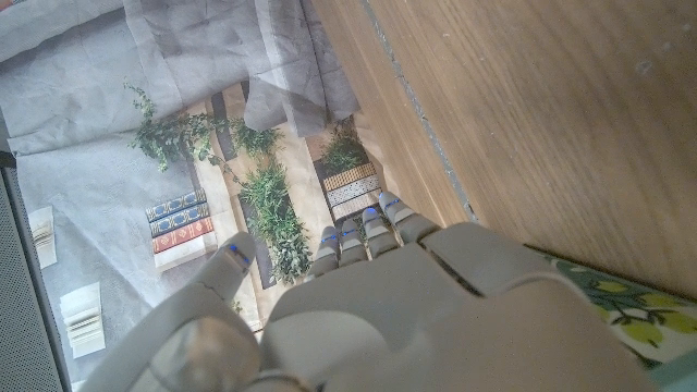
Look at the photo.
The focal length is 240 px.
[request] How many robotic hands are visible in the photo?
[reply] There is one robotic hand visible.
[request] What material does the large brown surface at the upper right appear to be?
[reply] Wood with visible grain
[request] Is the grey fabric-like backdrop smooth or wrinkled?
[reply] Wrinkled
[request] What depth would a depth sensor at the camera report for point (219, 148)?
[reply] Depth: 55.2 cm.
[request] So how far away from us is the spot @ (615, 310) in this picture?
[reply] Around 11.7 cm.
